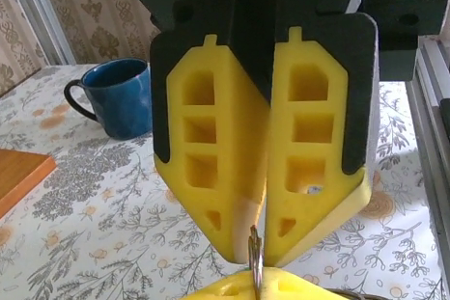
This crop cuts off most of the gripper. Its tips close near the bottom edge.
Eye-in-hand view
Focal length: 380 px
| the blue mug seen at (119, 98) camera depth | 47.4 cm. |
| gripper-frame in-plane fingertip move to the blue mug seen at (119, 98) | Left by 17.1 cm / down by 7.5 cm. |
